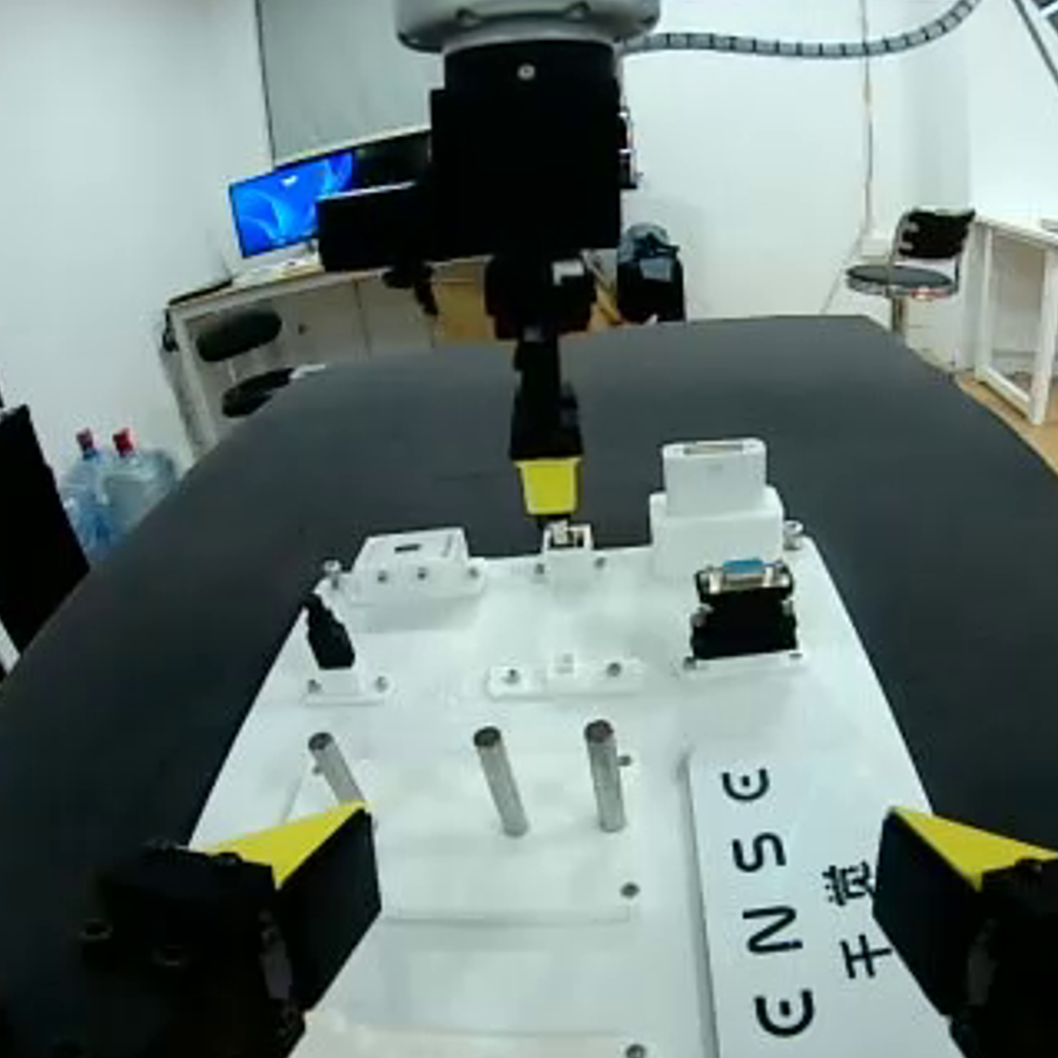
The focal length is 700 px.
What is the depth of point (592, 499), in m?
0.408
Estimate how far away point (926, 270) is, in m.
2.060
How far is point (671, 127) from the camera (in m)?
2.533
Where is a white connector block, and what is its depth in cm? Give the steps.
Location: (718, 512)
Edges: (653, 513), (781, 502)
Size in the image = sqrt((781 - 653)^2 + (513 - 502)^2) = 128 px
Real size ≈ 5.8 cm
Depth = focal length * real size / size in the image = 700 * 5.8 / 128 = 31.7 cm
